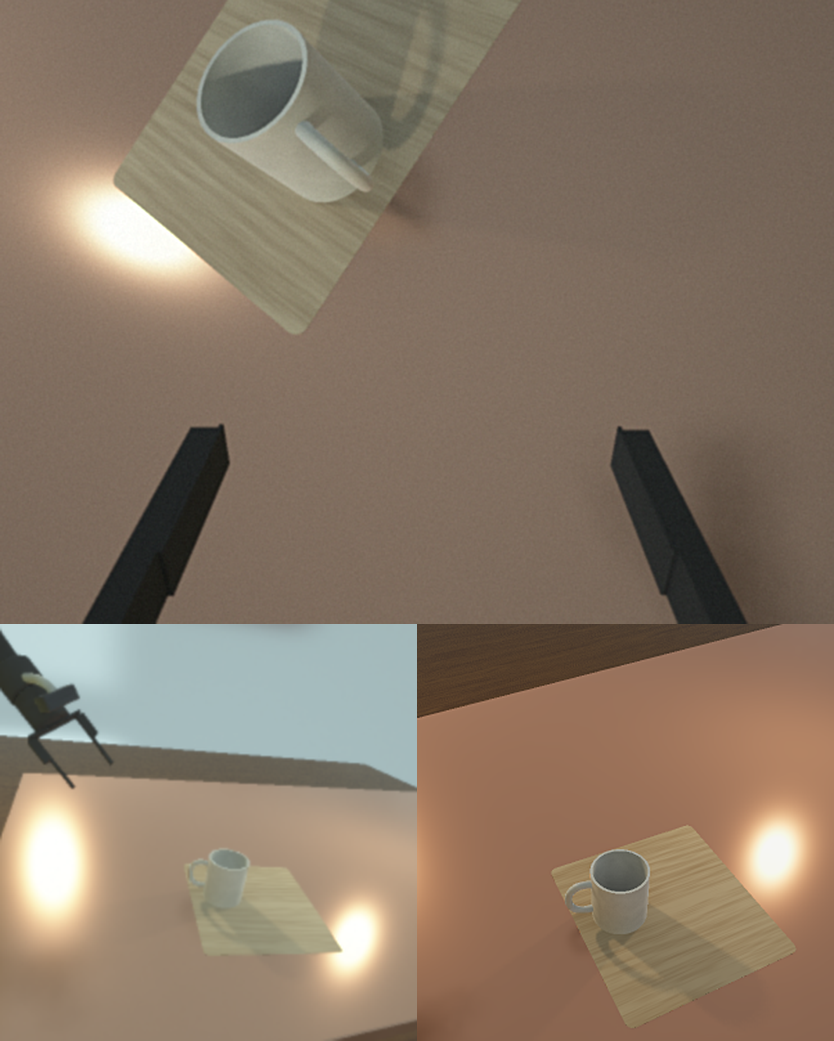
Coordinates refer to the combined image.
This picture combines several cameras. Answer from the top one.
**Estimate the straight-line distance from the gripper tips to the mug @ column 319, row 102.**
around 10.6 inches

